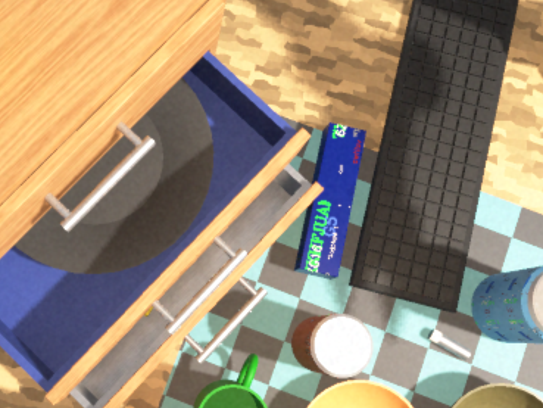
Input: Out of the keyboard @ (436, 136) and pixel (308, 354), which is closer in?
Output: Pixel (308, 354)
Input: Pixel (430, 130) — depth? Use cm. Roughly is fine. Spell it out.
Output: Ninety-six centimetres
Input: Check: the box @ (331, 202) nearer than 50 centimetres to camera?
Output: No
Input: Estimate the camera's range to pixel (328, 357). Use cm. Roughly is fine. Spell it out.
Output: Seventy-eight centimetres
Input: farther from camera: pixel (192, 198) than pixel (165, 28)?
Output: Yes
